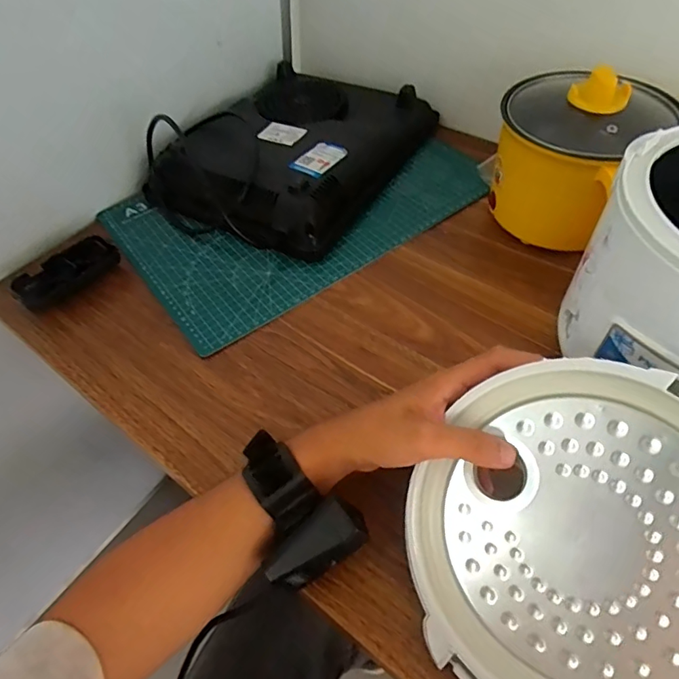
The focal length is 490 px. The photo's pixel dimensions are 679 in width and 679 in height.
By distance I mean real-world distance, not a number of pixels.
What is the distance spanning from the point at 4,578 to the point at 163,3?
0.900 metres

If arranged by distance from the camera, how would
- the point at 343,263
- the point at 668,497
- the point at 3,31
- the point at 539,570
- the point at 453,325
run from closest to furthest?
the point at 668,497 < the point at 539,570 < the point at 3,31 < the point at 453,325 < the point at 343,263

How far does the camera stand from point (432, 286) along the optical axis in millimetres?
513

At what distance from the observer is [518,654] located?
0.930 feet

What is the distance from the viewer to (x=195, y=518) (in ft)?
1.078

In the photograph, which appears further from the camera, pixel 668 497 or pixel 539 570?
pixel 539 570

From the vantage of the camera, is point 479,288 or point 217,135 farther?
point 217,135

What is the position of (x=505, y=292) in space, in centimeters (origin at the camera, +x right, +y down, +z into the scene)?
(17.4, -4.9, 50.9)

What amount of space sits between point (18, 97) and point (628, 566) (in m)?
0.546

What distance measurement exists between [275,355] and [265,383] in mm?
36

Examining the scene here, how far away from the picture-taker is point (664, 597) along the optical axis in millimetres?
251

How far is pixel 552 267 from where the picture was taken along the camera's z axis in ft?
1.724

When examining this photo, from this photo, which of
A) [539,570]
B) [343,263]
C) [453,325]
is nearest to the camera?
[539,570]

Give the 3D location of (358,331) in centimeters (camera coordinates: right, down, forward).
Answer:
(1.9, -0.8, 48.8)

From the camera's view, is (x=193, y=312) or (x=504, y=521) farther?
(x=193, y=312)

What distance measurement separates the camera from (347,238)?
0.565 m

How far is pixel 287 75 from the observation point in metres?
0.730

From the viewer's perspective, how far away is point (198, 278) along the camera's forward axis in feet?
1.783

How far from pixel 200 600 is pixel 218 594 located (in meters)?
0.013

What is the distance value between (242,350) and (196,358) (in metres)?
0.045

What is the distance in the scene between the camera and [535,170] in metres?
0.512

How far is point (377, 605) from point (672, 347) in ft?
0.859

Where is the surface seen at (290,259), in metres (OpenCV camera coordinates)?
(-0.056, -0.090, 0.548)
